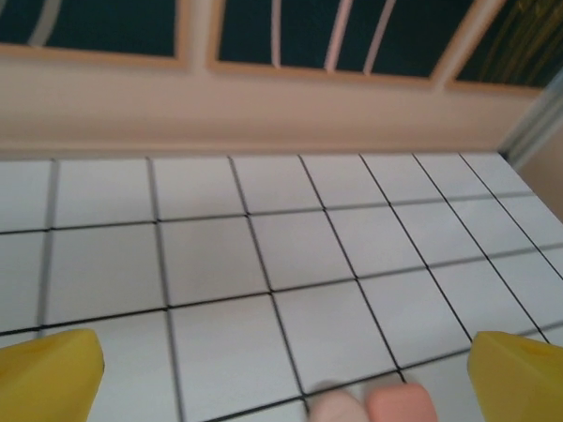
How far into the scene is the salmon case at <403, 410>, counting from the camera? Answer in cm. Format: JSON
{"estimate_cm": 30.4}

Need to know if the pale pink case at <337, 417> is further from the camera than the surface at <448, 48>. Format: JSON
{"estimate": false}

What's the depth to the surface at <40, 252>? Answer in cm. Format: JSON
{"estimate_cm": 33.8}

camera to the surface at <212, 134> distance pls
Answer in cm. Format: JSON
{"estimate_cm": 48.8}

